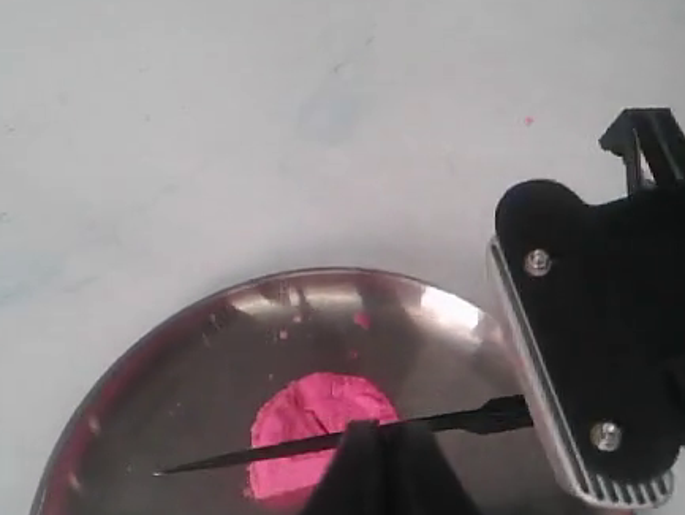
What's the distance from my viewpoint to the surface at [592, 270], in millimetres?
196 millimetres.

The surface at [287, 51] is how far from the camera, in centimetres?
54.8 centimetres, roughly.

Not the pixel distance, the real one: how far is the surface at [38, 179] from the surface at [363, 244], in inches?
~7.8 inches

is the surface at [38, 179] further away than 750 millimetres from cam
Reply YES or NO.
NO

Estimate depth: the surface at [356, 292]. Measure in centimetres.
41.3 centimetres, roughly.

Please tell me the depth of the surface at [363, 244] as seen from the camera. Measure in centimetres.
It's 44.5 centimetres away.

